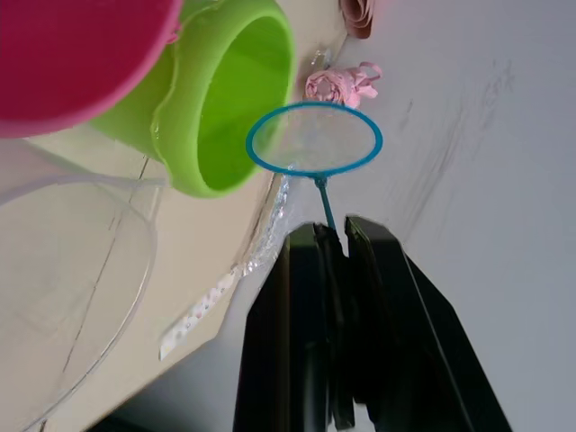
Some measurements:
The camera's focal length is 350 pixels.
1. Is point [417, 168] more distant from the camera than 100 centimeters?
no
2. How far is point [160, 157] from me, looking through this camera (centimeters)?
Somewhere near 16.9 centimeters.
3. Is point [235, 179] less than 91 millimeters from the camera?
no
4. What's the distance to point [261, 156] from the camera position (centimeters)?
Point [261, 156] sits about 19.8 centimeters away.
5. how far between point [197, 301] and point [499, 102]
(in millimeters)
617 millimeters or so.
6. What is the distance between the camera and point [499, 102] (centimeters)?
Around 59.6 centimeters.
